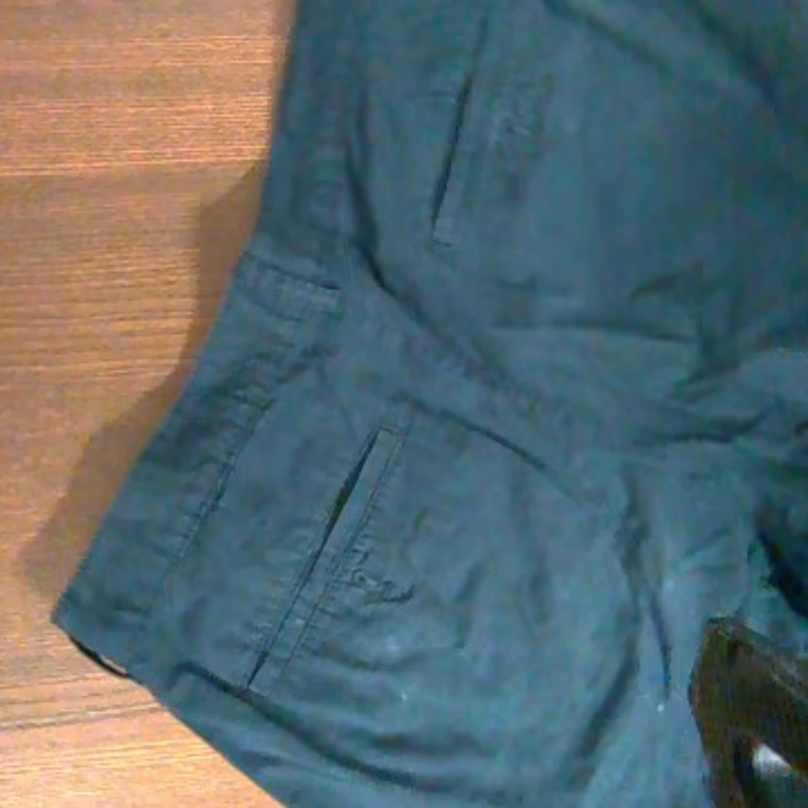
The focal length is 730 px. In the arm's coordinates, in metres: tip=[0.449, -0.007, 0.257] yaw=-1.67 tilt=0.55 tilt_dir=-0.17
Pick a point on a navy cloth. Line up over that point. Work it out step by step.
Navy cloth: at (640, 315)
Going straight down, the gripper lands at: (317, 523)
Error right in the picture ≈ 0.167 m
Error up in the picture ≈ 0.108 m
Picture right, in the arm's axes = (cos(yaw), sin(yaw)) = (cos(-1.67), sin(-1.67)) = (-0.099, -0.995)
Picture up, in the arm's axes = (-sin(yaw), cos(yaw)) = (0.995, -0.099)
Move = error right × picture right + error up × picture up = 0.167 × (-0.099, -0.995) + 0.108 × (0.995, -0.099) = (0.091, -0.177) m
Goal = tip + move = (0.449, -0.007) + (0.091, -0.177) = (0.540, -0.184) m
Length of the move = √(0.091² + (-0.177)²) = 0.199 m
Lined up already (within 0.02 m)? 0.199 ≥ 0.02, so no
